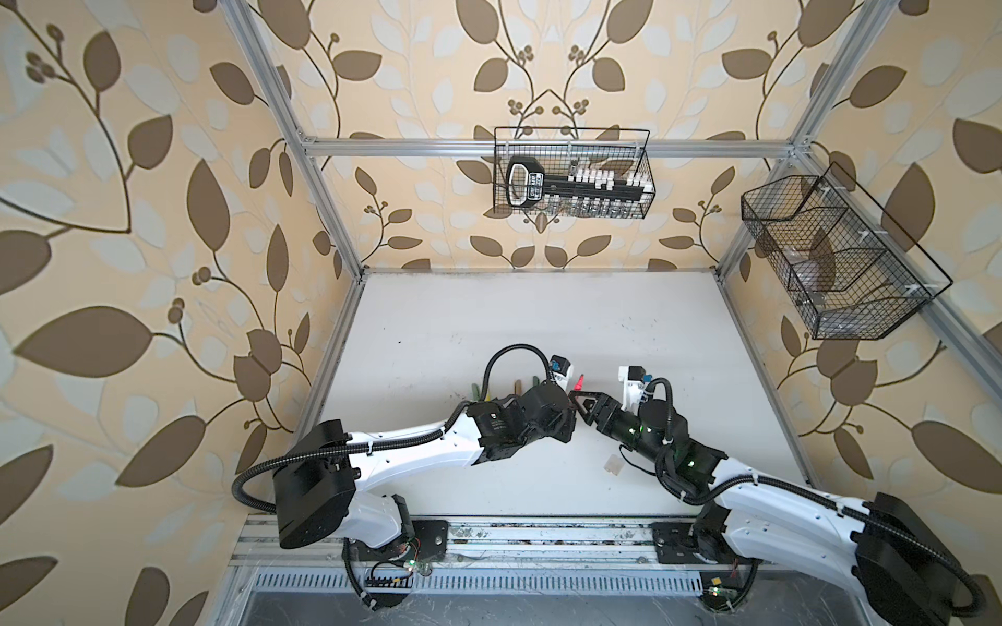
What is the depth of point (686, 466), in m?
0.62
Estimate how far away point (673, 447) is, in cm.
60.7
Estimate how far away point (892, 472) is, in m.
0.71
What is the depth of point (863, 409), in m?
0.76
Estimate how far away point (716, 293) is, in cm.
117.3
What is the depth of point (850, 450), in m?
0.80
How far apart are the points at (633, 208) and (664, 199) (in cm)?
23.3
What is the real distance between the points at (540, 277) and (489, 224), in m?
0.24
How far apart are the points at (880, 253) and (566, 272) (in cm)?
74.5
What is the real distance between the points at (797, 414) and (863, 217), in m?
0.48
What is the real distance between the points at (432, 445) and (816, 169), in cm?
98.5
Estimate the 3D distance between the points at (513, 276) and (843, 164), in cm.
82.8
